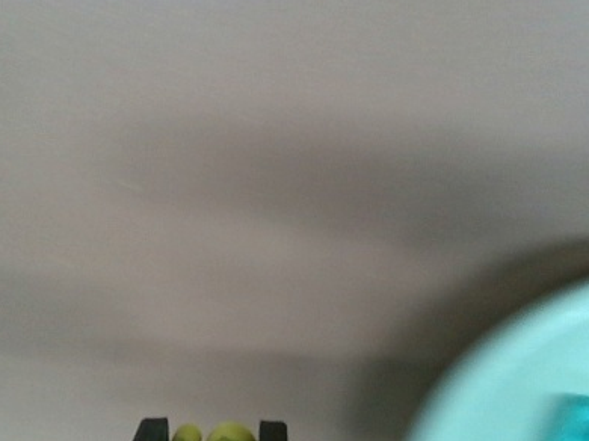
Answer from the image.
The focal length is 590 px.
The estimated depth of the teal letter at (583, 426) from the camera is 236 millimeters.
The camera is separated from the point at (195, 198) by 210 millimeters.
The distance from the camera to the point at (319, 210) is 214 millimeters.
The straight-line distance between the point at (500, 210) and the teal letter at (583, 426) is 96 millimeters.
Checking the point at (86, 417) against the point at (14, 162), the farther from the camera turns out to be the point at (86, 417).
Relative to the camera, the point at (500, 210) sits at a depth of 217 millimeters.
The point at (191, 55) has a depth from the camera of 195 millimeters.
